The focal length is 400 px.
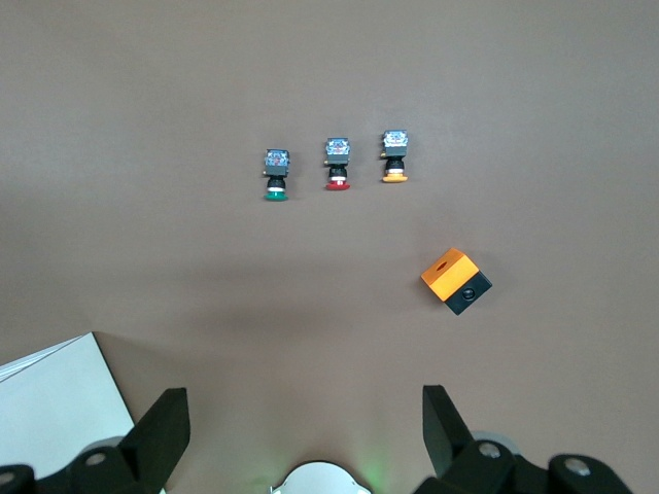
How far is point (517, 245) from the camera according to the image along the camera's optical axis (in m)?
0.658

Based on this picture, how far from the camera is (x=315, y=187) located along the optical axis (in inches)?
25.80

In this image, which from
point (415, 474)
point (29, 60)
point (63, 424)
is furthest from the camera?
point (415, 474)

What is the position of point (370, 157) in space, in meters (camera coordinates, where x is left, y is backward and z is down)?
(-0.062, -0.645, -0.147)

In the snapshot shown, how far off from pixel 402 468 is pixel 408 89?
2.189ft

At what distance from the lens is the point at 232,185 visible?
659mm

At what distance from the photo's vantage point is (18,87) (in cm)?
64.3

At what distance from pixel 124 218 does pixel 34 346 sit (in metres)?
0.294

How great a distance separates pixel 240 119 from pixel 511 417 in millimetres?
696

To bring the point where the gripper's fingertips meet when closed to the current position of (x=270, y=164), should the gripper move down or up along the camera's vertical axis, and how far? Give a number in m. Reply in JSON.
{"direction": "up", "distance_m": 0.192}

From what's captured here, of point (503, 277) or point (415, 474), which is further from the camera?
point (415, 474)

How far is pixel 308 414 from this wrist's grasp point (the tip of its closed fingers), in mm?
606

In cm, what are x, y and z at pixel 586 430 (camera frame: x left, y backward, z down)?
(-45.5, -70.6, 32.6)

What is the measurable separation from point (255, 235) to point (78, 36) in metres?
0.421

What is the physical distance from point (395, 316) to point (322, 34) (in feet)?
1.549

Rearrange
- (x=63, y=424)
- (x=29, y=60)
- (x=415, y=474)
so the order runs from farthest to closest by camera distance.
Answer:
(x=415, y=474) → (x=29, y=60) → (x=63, y=424)

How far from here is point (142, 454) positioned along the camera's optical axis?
115 millimetres

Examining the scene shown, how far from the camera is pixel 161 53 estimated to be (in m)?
0.629

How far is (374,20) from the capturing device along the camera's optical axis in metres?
0.611

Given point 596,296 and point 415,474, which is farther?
point 415,474

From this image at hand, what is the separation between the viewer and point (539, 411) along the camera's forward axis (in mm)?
703

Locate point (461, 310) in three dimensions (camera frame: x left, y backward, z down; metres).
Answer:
(-0.197, -0.603, 0.094)

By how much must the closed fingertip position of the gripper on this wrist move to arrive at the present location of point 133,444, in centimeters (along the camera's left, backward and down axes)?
(4.7, 4.9, -0.3)

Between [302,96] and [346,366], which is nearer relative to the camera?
[302,96]

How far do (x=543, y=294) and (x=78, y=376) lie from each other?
2.539ft

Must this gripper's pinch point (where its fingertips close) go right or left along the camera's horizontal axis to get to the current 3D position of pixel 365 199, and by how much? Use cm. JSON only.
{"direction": "right", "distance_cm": 6.5}

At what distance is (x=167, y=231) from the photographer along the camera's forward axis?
2.211 ft
